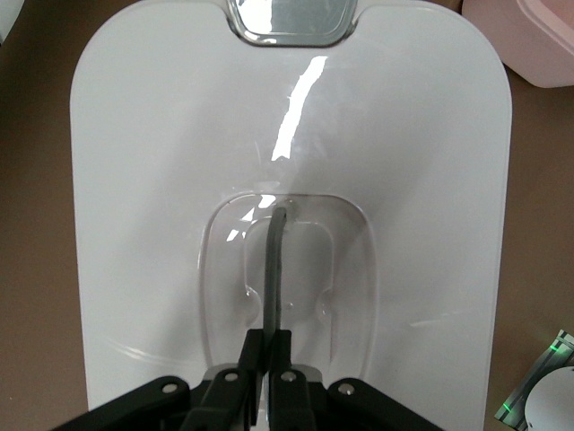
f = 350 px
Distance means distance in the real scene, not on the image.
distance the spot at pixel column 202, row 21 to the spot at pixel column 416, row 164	12.8 cm
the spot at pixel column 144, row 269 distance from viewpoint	18.3 cm
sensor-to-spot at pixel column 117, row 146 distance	17.3 cm
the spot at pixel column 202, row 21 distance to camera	16.5 cm
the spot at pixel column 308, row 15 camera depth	16.6 cm
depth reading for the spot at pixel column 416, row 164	18.1 cm
